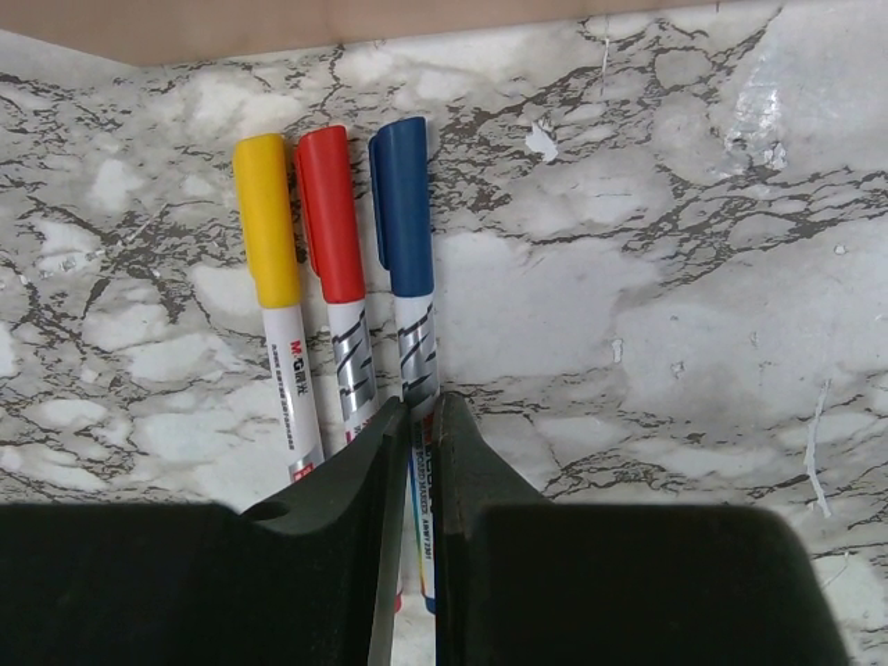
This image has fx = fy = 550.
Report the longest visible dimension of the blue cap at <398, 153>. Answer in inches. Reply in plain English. In real life, the blue cap at <398, 153> is about 1.6 inches long.
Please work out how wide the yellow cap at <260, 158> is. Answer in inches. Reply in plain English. To grasp the yellow cap at <260, 158>, the gripper must open about 0.5 inches.
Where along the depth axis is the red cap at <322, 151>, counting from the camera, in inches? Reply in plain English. From the viewpoint of this photo, the red cap at <322, 151> is 4.9 inches away.
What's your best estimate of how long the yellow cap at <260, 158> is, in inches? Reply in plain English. The longest visible dimension of the yellow cap at <260, 158> is 1.6 inches.
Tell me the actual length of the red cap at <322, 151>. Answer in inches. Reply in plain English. At its longest, the red cap at <322, 151> measures roughly 1.6 inches.
